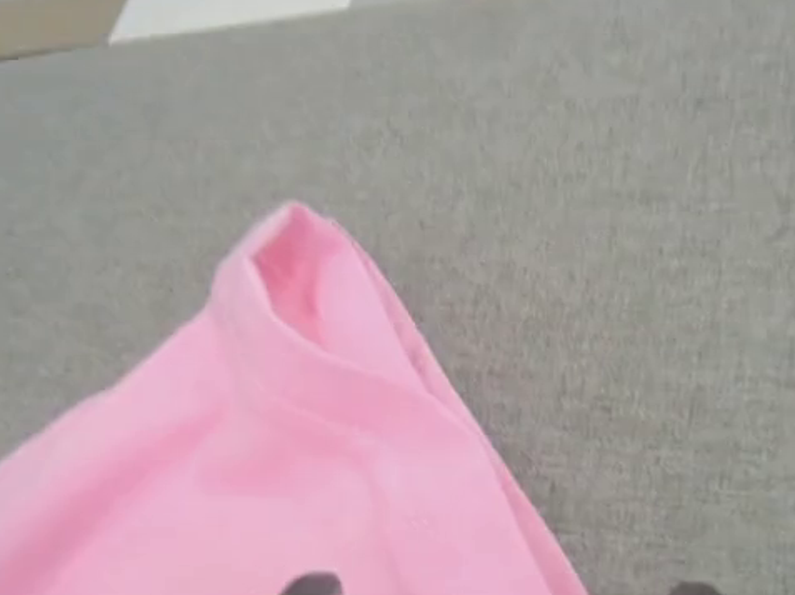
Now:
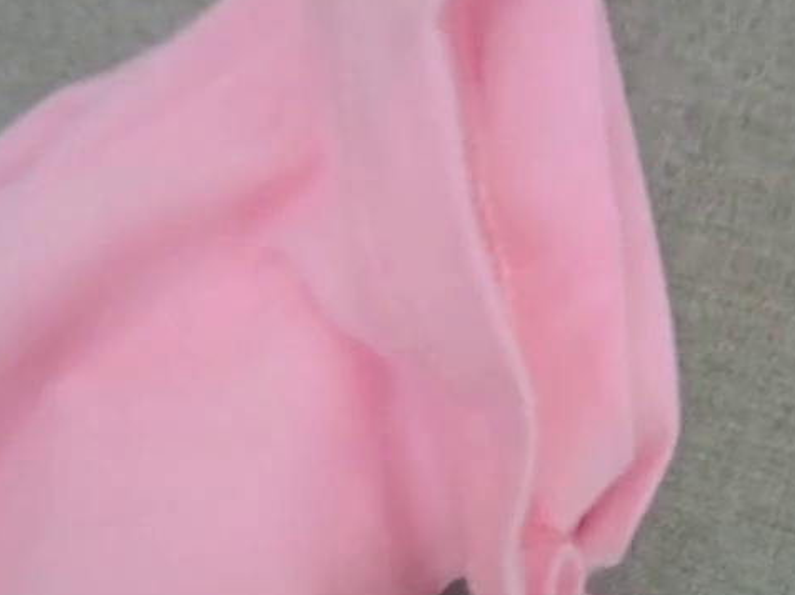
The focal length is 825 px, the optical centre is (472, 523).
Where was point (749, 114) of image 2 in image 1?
[493, 369]
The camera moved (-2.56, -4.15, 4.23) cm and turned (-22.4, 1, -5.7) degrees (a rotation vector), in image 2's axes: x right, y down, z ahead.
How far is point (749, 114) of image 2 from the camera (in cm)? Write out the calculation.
Same point in image 1: (493, 369)
Lens distortion: small
Corrected for the turn = (493, 369) rotated by (22.4, -1, 5.7) degrees = (517, -9)
Disparity in x = 517 - 749 = -232 px
Pixels from centre = 517 - 472 = 45 px
Depth = (focal length * move right - pixels from centre * move ahead) / disparity = (825 * (-2.56) - 45 * 4.23) / (-232) = (-2112 - 190.35) / (-232) = -2302.35 / (-232) = 9.9 cm
